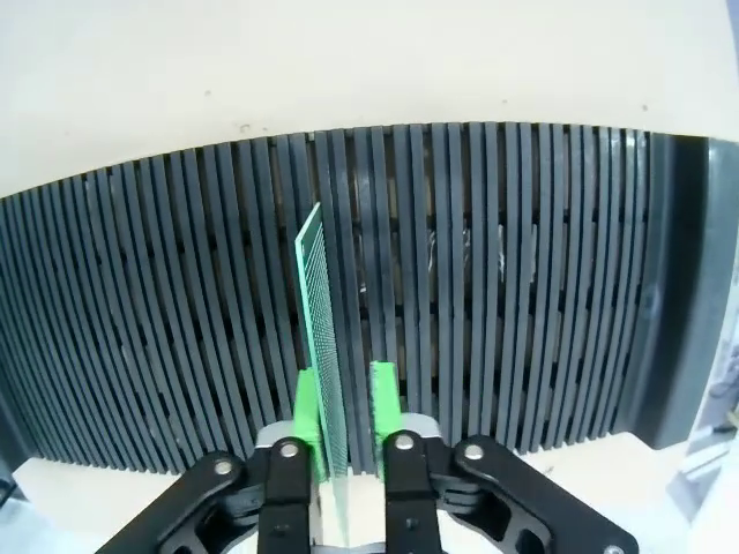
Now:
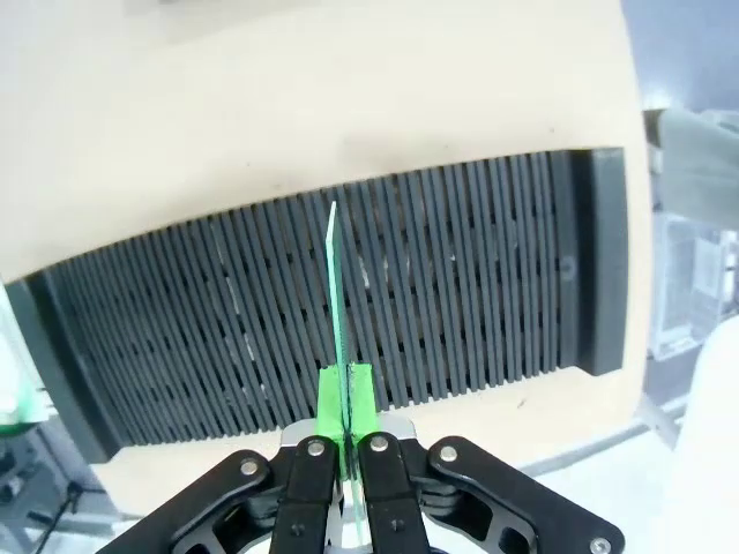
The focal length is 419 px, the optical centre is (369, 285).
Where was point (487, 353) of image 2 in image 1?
[525, 408]
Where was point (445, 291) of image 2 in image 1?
[481, 315]
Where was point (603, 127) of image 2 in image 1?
[703, 118]
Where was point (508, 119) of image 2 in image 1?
[594, 79]
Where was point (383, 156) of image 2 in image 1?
[412, 99]
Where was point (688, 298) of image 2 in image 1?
hidden
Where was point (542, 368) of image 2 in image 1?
[590, 433]
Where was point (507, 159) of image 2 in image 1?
[595, 131]
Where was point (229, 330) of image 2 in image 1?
[151, 335]
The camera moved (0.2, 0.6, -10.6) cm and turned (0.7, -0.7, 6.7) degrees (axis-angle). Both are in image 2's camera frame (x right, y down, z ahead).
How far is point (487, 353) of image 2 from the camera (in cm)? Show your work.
Same point in image 1: (525, 408)
Lens distortion: too large to triangulate
Depth ≈ 31.0 cm
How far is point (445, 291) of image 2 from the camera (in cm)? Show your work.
Same point in image 1: (481, 315)
Lens distortion: small
With the camera's turn undone = (481, 315) rotated by (-0.7, 0.7, -6.7) degrees = (490, 307)
Shift in x = 490 − 445 = 45 px
Pixels from centre = 490 − 369 = 121 px
Depth = (focal length × move right − pixels from centre × move ahead) ÷ shift = (419 × 0.2 − 121 × (-10.6)) ÷ 45 = (83.8 − (-1282.6)) ÷ 45 = 1366.4 ÷ 45 = 30.4 cm
